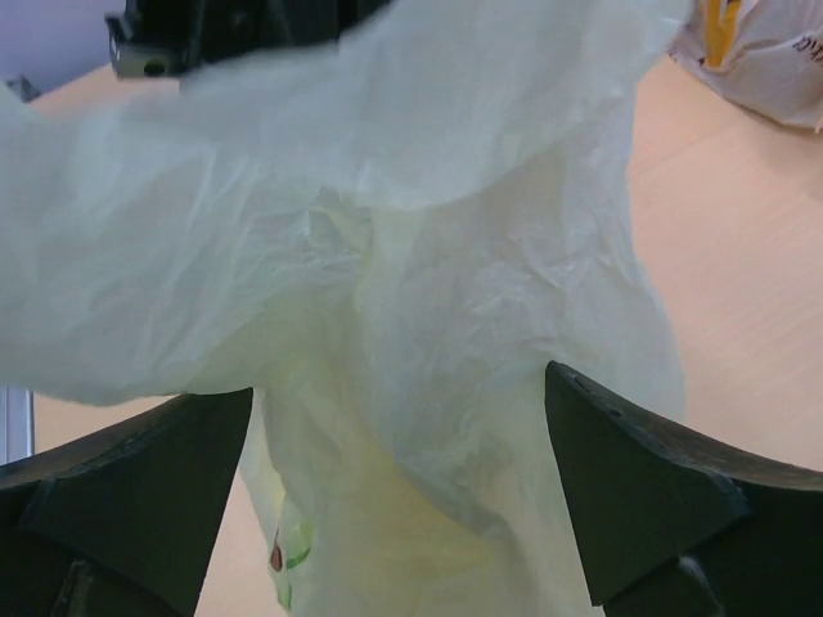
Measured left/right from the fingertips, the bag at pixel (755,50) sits 23 cm to the right.
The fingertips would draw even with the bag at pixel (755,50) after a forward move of 26 cm.
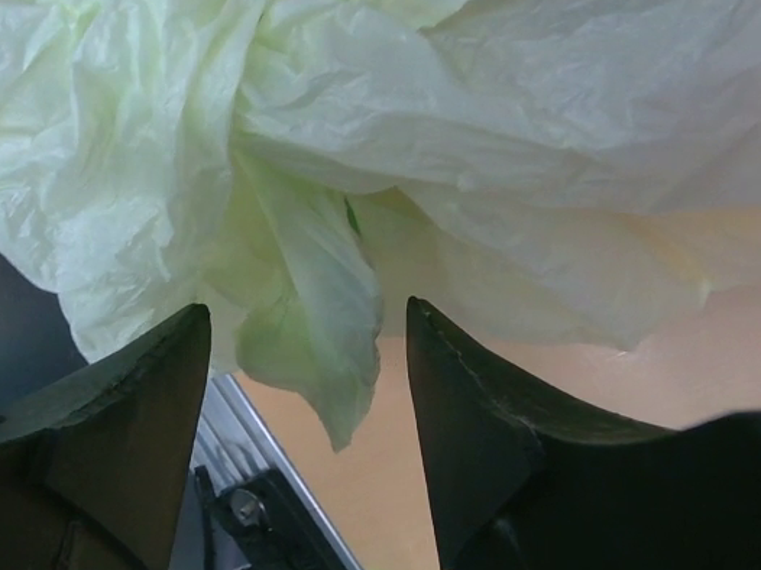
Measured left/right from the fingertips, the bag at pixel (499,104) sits 4 cm to the right.
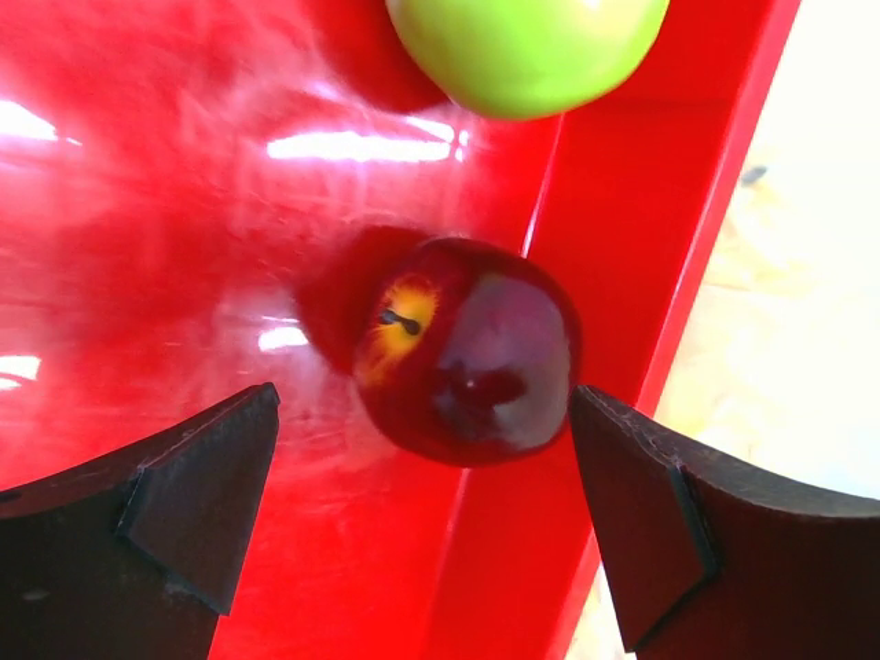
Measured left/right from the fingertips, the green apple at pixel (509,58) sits 2 cm to the right.
